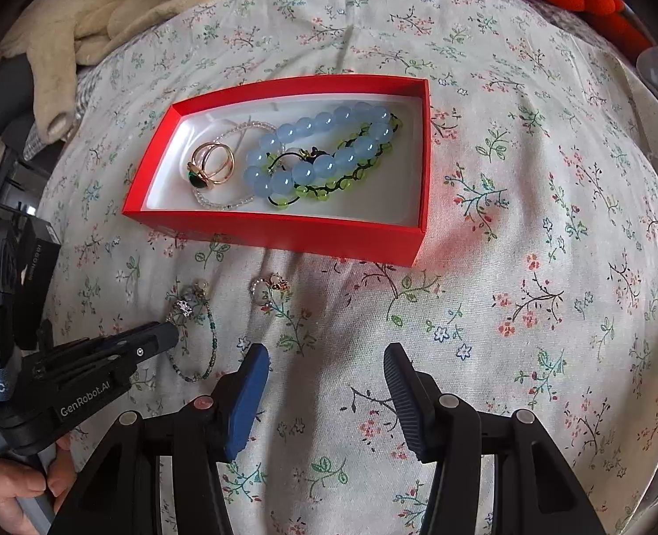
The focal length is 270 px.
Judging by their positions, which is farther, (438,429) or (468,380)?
(468,380)

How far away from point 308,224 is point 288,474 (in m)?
0.14

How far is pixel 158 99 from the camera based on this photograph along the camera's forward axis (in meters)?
0.24

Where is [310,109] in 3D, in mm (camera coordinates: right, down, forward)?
(-11, -95, 143)

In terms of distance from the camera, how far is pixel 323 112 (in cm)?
13.6

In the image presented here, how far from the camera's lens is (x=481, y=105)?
166 millimetres

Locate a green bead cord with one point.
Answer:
[336, 187]

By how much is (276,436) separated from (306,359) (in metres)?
0.06

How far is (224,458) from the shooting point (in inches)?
2.31

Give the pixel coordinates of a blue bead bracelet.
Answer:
(318, 159)

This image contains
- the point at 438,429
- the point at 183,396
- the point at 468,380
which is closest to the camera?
the point at 438,429

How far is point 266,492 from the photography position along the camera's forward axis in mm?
129

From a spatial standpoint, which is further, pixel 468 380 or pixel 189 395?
pixel 189 395

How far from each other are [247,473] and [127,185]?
0.28 m

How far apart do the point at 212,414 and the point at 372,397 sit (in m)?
0.09

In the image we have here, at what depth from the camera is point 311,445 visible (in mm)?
128

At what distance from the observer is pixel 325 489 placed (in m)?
0.12

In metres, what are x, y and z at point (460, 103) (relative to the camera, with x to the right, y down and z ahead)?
(0.105, -0.132, 0.169)

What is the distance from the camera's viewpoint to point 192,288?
6.88 inches
